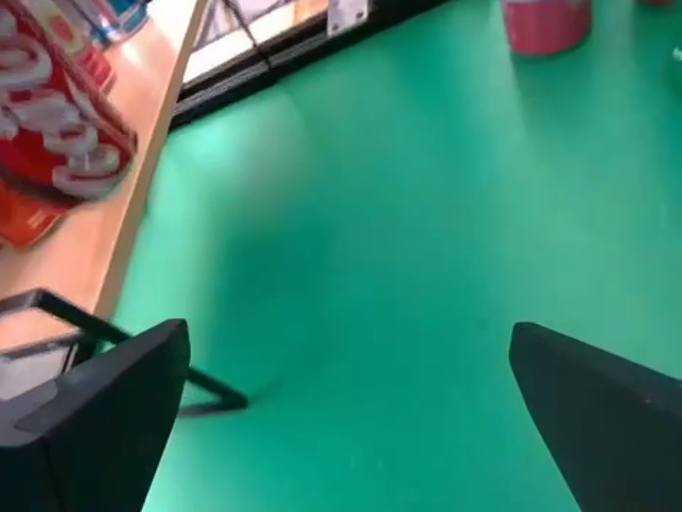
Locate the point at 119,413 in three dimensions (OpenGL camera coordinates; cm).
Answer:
(-3.6, -2.6, -7.3)

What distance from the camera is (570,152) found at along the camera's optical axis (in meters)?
0.342

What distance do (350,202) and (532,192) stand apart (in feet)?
0.483

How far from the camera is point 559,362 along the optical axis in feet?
0.300

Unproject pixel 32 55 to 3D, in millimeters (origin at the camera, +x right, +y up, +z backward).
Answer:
(-151, 98, -215)

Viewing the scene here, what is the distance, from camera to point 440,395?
0.289m

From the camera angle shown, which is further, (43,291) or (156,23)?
(156,23)

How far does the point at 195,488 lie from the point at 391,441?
15.1 centimetres

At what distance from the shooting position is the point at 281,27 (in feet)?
1.978

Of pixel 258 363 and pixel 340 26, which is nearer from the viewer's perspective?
pixel 258 363

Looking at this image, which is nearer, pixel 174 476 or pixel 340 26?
pixel 174 476

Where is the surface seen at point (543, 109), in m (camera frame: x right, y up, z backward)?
(0.158, 0.114, -0.373)

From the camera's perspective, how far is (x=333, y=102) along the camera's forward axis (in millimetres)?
500

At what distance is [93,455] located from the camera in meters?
0.066

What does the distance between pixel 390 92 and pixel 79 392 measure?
0.449 metres

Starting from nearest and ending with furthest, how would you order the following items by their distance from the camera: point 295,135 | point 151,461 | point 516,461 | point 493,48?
1. point 151,461
2. point 516,461
3. point 493,48
4. point 295,135

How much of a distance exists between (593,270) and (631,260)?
0.067 ft

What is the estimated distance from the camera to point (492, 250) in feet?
1.077

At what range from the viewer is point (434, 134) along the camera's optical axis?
0.411 m

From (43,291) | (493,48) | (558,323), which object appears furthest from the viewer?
(493,48)

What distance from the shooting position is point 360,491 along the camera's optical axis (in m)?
0.279

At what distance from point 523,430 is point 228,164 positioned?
1.334 ft

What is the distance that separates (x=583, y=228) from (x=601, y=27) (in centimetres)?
19.5
